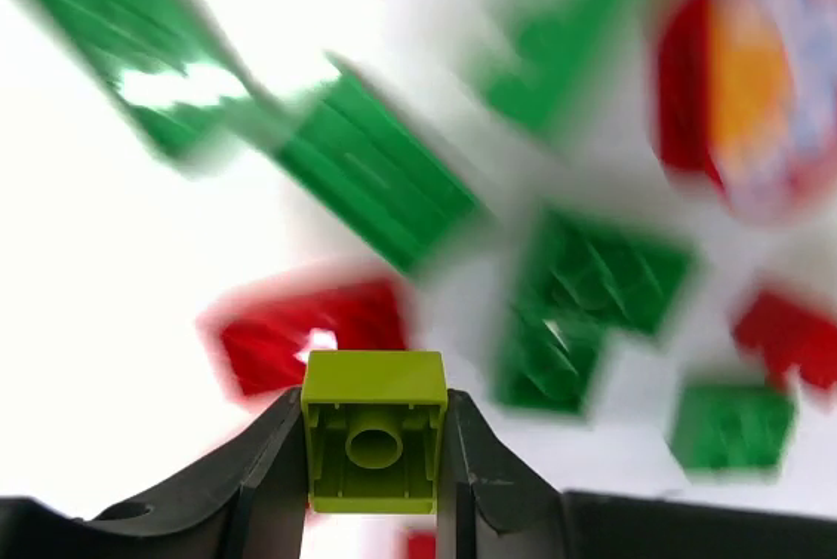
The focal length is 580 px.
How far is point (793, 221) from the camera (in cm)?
18.7
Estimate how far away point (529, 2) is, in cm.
16.0
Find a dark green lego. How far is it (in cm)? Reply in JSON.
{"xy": [732, 426], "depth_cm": 20.4}
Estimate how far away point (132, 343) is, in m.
0.206
